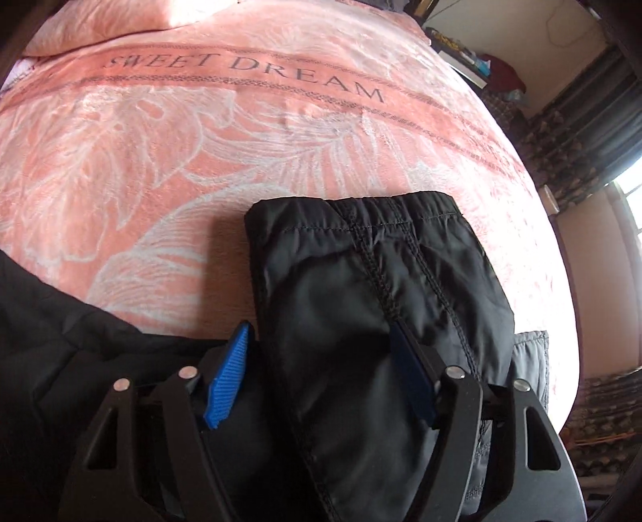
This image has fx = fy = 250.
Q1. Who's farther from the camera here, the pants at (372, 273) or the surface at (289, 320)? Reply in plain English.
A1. Between the pants at (372, 273) and the surface at (289, 320), the greater distance from the camera belongs to the pants at (372, 273).

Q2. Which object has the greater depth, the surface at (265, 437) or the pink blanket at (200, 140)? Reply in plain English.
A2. Of the pair the surface at (265, 437) and the pink blanket at (200, 140), the one farther out is the pink blanket at (200, 140).

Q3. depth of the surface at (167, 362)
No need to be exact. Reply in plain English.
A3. By my estimate, the surface at (167, 362) is 4 inches from the camera.

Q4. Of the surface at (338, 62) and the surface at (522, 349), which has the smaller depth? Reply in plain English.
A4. Looking at the surface at (338, 62) and the surface at (522, 349), what sits nearer the lens is the surface at (522, 349).

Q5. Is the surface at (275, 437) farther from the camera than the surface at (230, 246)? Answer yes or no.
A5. No

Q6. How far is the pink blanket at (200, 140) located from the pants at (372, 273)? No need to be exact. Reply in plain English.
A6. The 3D distance between the pink blanket at (200, 140) and the pants at (372, 273) comes to 6 inches.

